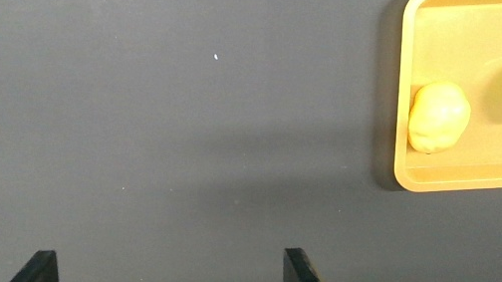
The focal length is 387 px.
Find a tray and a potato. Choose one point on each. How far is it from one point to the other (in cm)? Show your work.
Tray: at (403, 85), depth: about 48.2 cm
Potato: at (438, 117), depth: about 46.6 cm
Offset in the image plane: about 5.4 cm
Depth offset = 48.2 - 46.6 = 1.6 cm
Distance = sqrt(offset in the image plane^2 + depth offset^2) = sqrt(5.4^2 + 1.6^2) = 5.6 cm
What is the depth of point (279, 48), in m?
0.499
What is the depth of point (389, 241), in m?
0.559
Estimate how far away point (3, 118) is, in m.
0.516
